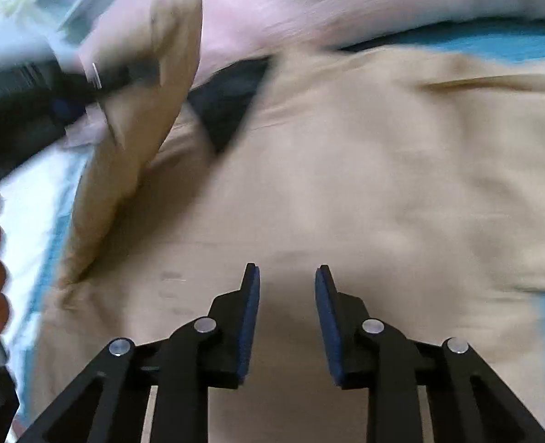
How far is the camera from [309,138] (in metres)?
0.214

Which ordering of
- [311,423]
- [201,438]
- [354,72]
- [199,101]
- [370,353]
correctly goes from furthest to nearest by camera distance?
[199,101] → [354,72] → [311,423] → [370,353] → [201,438]

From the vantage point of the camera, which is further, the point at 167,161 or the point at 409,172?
the point at 167,161

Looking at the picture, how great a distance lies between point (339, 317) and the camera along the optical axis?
3.37 inches

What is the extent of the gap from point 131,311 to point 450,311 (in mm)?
224

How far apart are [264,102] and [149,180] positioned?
0.155 metres

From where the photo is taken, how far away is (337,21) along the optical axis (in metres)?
0.231

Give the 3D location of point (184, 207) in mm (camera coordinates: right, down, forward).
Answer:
(-78, -12, 242)

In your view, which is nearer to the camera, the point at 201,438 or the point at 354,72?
the point at 201,438

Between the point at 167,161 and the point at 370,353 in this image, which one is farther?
the point at 167,161

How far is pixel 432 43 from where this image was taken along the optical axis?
0.207m

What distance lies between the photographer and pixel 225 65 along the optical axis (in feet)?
0.943

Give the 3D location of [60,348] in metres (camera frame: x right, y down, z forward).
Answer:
(-0.231, 0.141, 0.220)

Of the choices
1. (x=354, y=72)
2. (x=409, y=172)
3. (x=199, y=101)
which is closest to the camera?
(x=409, y=172)

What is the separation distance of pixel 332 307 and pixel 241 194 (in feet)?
0.470

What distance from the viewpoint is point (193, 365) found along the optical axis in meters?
0.063

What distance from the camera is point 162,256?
0.221 m

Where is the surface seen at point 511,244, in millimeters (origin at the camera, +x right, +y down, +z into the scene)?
(119, 14, 105)

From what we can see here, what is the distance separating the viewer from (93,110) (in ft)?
0.485

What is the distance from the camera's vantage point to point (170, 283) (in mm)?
202

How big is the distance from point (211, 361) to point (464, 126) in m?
0.195

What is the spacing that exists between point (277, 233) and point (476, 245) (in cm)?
11.8

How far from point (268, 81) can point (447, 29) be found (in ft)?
0.691
